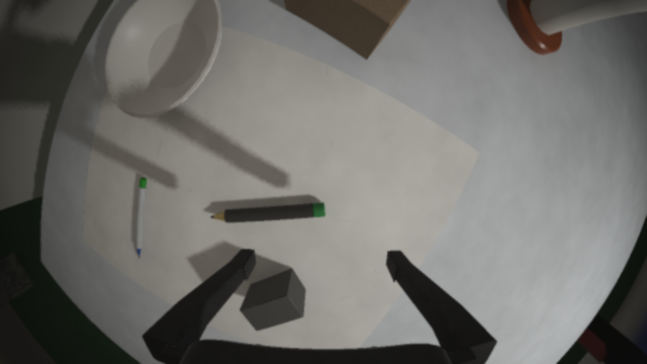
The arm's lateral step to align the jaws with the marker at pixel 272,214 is 4.2 centimeters left.
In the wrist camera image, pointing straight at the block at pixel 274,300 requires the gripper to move down.
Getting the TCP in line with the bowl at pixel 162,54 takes 15.8 centimeters left and 17.2 centimeters up.
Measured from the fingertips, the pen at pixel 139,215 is 20.0 centimeters away.
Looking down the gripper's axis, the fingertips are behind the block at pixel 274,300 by 1.4 centimeters.
